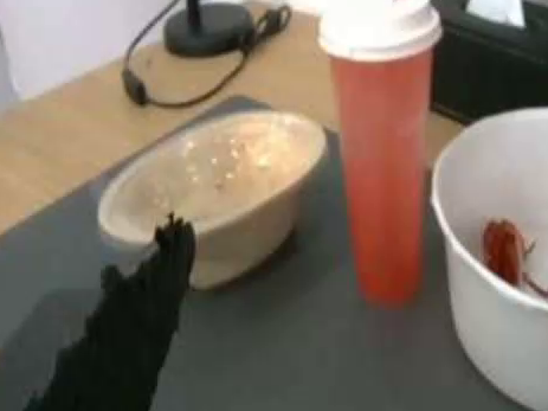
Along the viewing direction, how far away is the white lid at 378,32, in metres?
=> 0.401 metres
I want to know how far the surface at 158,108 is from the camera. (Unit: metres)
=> 0.839 metres
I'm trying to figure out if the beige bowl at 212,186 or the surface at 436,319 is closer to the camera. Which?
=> The surface at 436,319
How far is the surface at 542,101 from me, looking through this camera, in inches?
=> 24.4 inches
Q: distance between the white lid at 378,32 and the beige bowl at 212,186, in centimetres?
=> 25.3 centimetres
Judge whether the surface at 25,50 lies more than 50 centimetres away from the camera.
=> Yes
